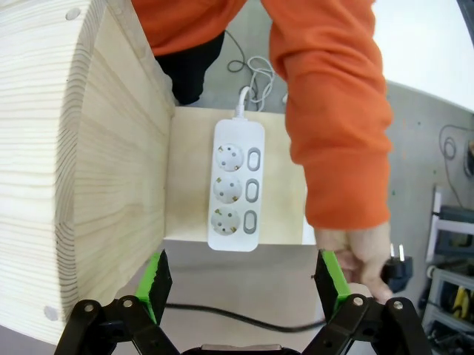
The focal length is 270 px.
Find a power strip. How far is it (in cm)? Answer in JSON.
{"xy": [239, 138], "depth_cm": 35.3}
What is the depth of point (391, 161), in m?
1.446
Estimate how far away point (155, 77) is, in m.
0.252
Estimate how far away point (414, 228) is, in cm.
145.3
